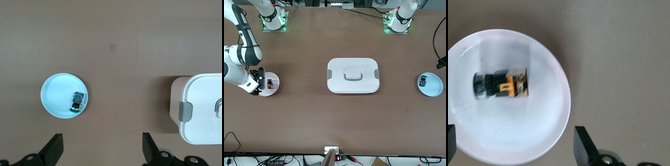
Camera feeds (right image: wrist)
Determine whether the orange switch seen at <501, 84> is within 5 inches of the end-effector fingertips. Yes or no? yes
